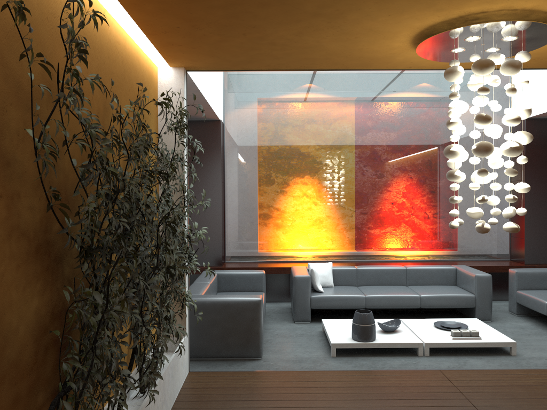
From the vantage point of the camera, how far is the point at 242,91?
26.9 ft

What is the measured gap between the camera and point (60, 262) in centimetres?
244

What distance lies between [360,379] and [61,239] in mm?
3159

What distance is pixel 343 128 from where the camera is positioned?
822cm

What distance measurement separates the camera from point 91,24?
287 centimetres

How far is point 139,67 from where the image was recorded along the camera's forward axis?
3909 millimetres

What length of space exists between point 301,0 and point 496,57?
5.35ft

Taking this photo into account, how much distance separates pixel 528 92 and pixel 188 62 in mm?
5941

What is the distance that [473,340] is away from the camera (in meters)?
5.21

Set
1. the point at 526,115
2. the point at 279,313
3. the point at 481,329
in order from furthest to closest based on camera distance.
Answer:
the point at 279,313 > the point at 481,329 > the point at 526,115

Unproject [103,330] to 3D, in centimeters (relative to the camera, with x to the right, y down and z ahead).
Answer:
(-66, 49, 185)

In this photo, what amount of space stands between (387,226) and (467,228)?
1388 millimetres

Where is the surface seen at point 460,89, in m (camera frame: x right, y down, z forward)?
(3.24, -2.00, 8.21)

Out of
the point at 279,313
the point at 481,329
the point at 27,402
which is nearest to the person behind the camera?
the point at 27,402

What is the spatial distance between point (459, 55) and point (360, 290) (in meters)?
3.85

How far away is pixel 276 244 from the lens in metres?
8.25

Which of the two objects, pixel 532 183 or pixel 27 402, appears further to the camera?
pixel 532 183

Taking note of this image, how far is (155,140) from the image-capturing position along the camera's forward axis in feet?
14.6

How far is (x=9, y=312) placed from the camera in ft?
6.45

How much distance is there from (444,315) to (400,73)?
4111 mm

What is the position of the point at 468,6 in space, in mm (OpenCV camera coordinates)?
(1289, -1310, 3127)

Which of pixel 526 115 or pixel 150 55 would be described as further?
pixel 150 55

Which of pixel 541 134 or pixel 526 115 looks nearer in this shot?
pixel 526 115
